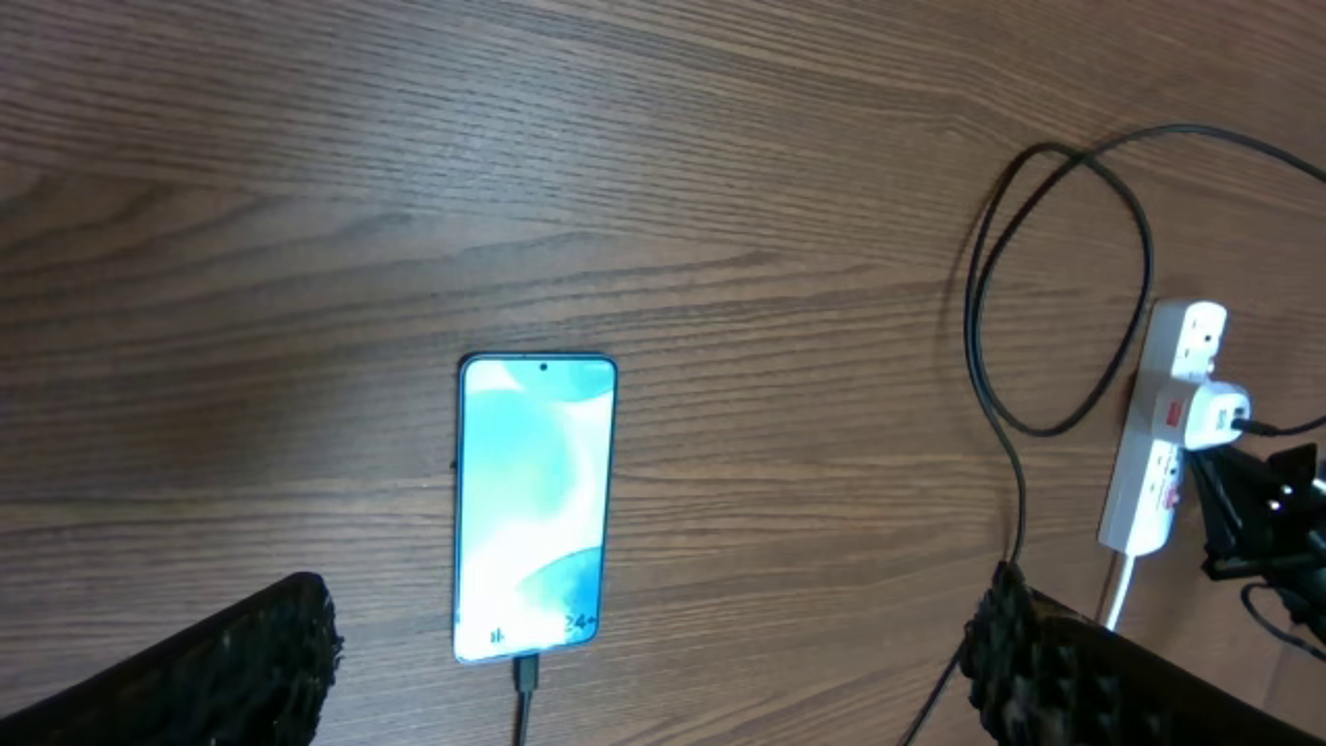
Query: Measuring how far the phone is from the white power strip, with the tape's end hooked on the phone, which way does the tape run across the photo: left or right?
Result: Right
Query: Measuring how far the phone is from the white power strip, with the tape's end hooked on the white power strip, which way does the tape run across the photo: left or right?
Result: Left
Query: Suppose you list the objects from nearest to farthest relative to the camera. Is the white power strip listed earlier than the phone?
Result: No
